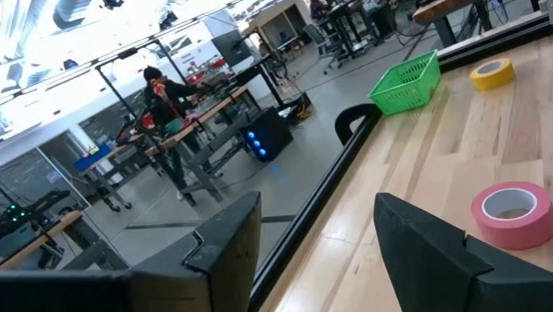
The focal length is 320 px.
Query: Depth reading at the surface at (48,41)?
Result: 400 centimetres
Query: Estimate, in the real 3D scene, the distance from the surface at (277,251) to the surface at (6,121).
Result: 453 centimetres
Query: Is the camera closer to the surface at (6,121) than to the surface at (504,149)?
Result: no
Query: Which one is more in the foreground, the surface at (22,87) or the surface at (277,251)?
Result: the surface at (277,251)
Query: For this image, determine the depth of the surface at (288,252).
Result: 43 centimetres
